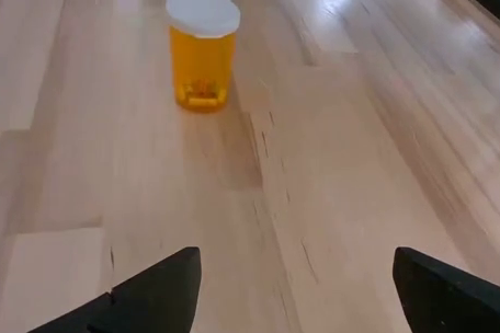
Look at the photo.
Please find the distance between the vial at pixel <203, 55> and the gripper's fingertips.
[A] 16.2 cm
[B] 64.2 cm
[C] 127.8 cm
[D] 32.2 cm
A
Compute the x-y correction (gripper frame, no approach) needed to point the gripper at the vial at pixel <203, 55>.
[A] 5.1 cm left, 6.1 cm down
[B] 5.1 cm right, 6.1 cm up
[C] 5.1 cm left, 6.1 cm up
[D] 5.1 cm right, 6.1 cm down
C
